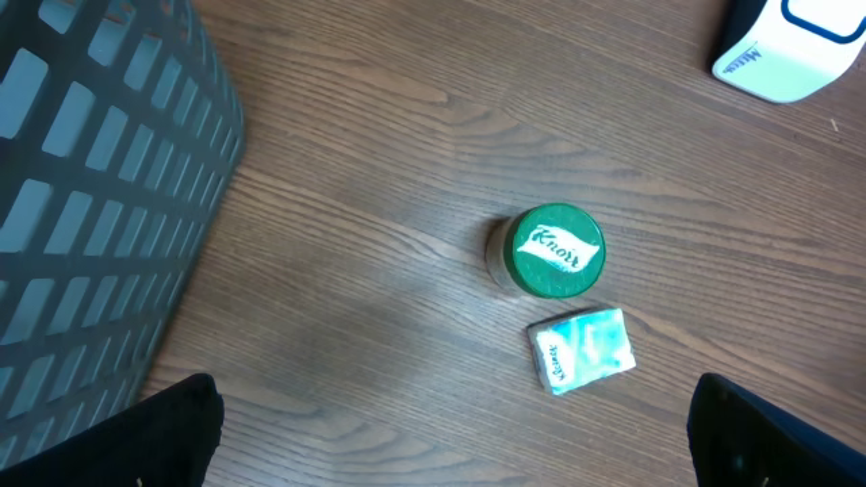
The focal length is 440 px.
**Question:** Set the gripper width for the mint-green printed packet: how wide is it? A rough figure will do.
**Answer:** 2 in

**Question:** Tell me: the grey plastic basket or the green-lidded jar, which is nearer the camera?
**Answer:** the grey plastic basket

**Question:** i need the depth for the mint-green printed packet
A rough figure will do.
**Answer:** 14 in

